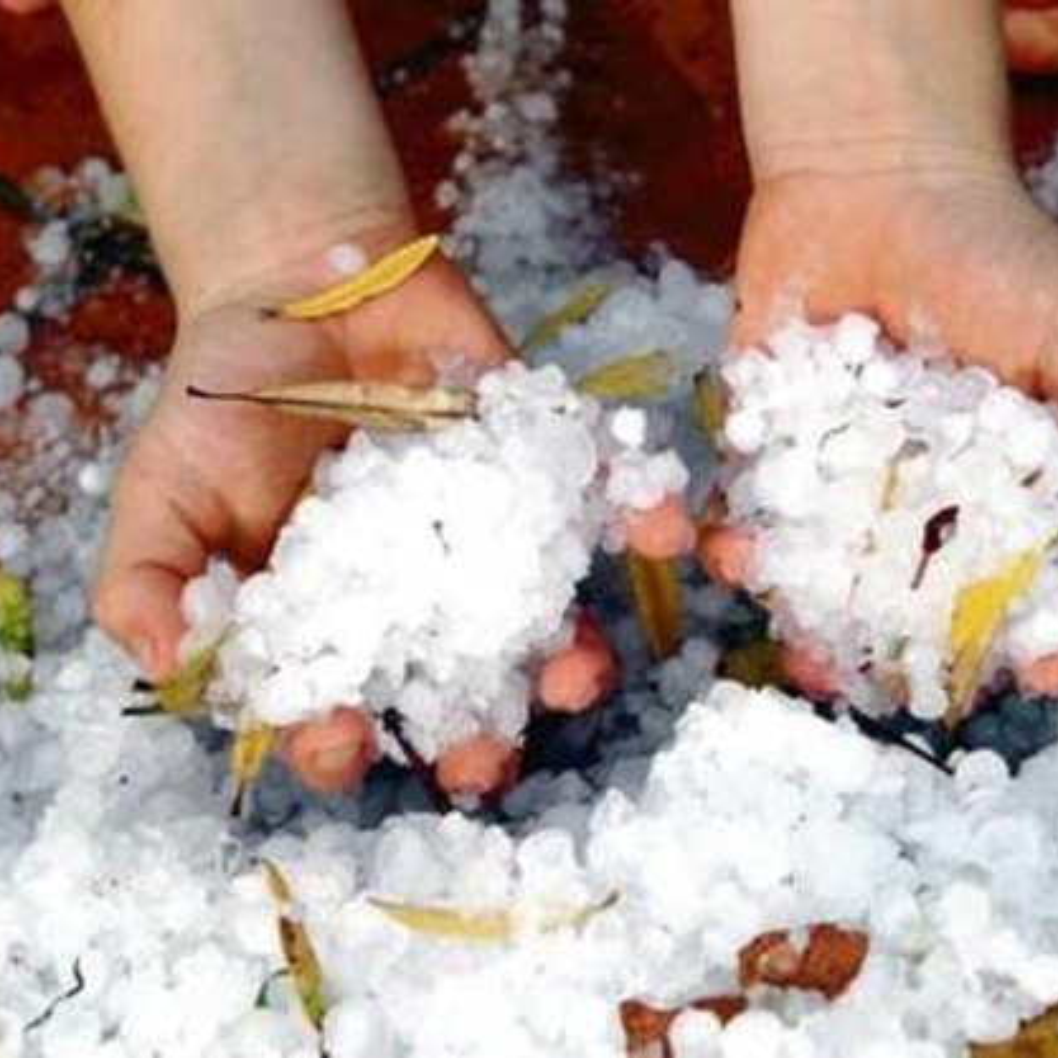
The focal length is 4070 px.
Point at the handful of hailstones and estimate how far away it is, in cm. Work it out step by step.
Location: (437, 572)
Edge pixels: (219, 709), (645, 435)
Apparent size = sqrt((645 - 219)^2 + (709 - 435)^2) = 507 px
Actual size: about 10.8 cm
Depth = focal length * actual size / apparent size = 4070 * 10.8 / 507 = 86.7 cm
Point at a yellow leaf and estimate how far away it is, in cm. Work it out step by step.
Location: (361, 404)
Edge pixels: (189, 394), (473, 412)
Apparent size = sqrt((473 - 189)^2 + (412 - 394)^2) = 285 px
Actual size: about 6.3 cm
Depth = focal length * actual size / apparent size = 4070 * 6.3 / 285 = 90.0 cm
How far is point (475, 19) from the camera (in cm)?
108.6
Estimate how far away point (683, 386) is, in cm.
97.5
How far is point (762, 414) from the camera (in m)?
0.89
